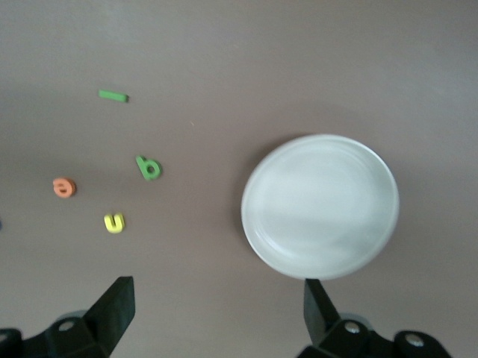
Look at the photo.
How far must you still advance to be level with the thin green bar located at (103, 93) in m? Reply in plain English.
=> Along the tool axis, the thin green bar located at (103, 93) sits beyond the tool tip by 0.199 m.
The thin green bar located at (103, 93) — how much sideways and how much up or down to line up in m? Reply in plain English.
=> To point right at the thin green bar located at (103, 93), I need to shift 0.152 m to the left and 0.142 m up.
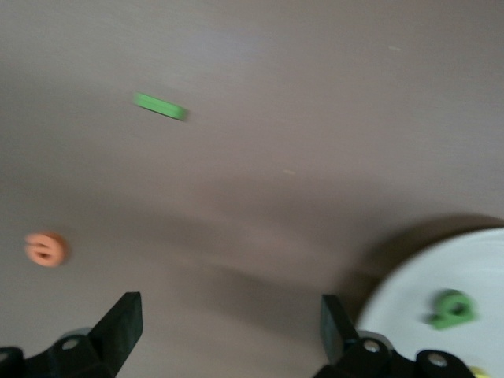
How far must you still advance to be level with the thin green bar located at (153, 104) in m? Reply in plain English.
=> Along the tool axis, the thin green bar located at (153, 104) sits beyond the tool tip by 0.053 m.
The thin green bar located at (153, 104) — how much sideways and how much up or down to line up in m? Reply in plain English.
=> To point right at the thin green bar located at (153, 104), I need to shift 0.056 m to the left and 0.112 m up.
